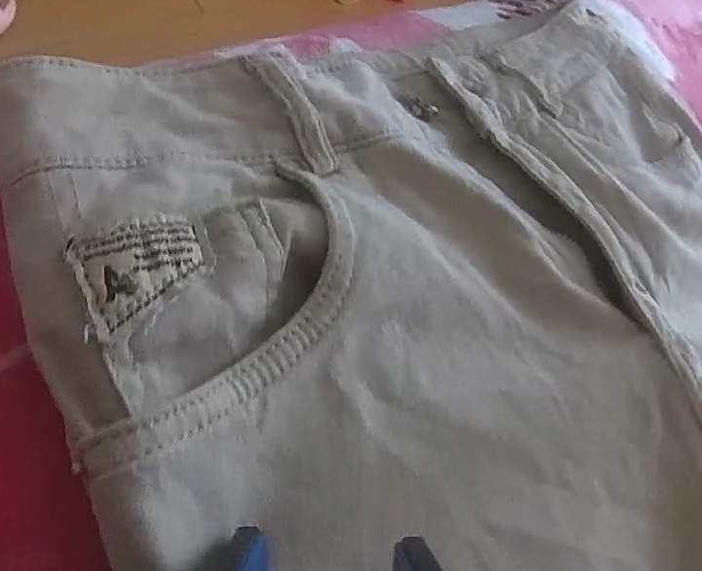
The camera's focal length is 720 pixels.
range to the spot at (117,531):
5 in
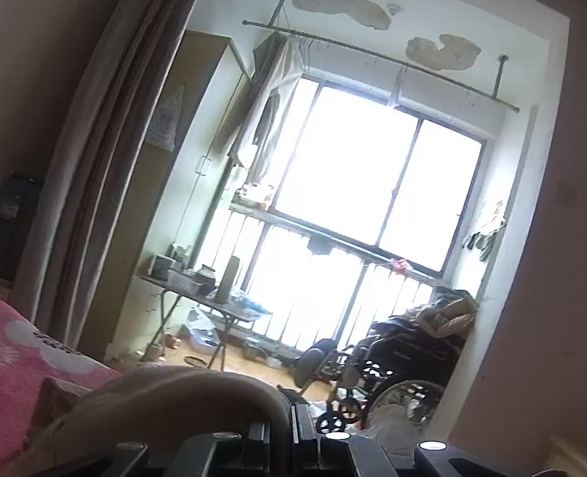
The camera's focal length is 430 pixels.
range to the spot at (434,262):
114 in
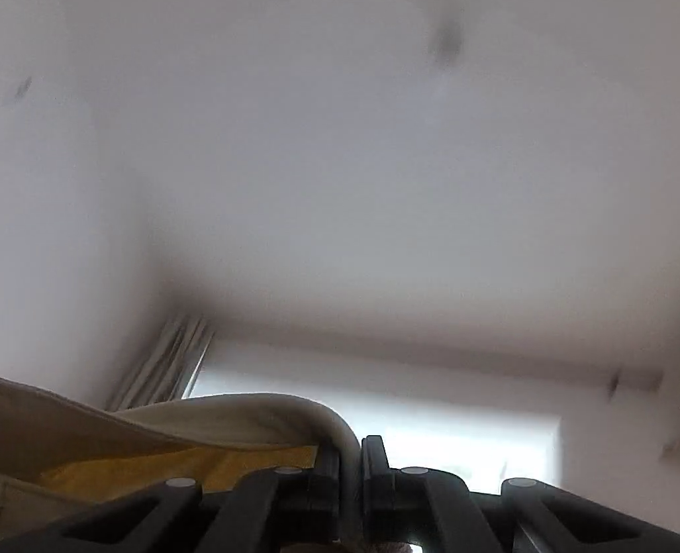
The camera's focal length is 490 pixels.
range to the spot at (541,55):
46 in
